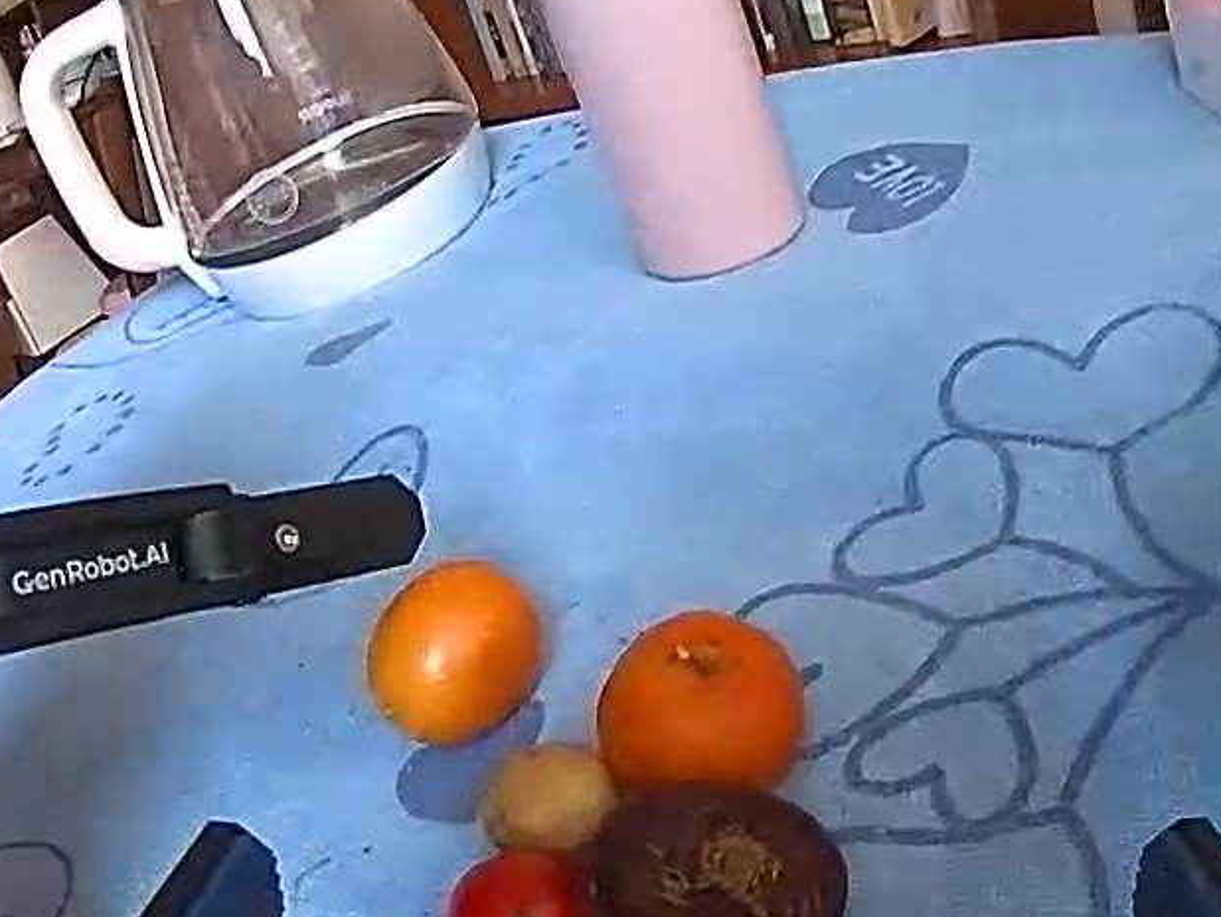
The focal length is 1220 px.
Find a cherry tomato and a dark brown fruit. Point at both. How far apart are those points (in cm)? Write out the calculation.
Cherry tomato: pixel (516, 916), depth ≈ 19.7 cm
Dark brown fruit: pixel (726, 890), depth ≈ 18.4 cm
Offset across the image ≈ 3.6 cm
Depth offset = 19.7 - 18.4 = 1.3 cm
Distance = sqrt(offset across the image^2 + depth offset^2) = sqrt(3.6^2 + 1.3^2) = 3.8 cm
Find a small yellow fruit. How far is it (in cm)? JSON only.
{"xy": [550, 801], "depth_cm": 21.8}
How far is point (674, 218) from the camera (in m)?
0.415
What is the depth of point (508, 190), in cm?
55.9
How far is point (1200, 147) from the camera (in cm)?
39.3
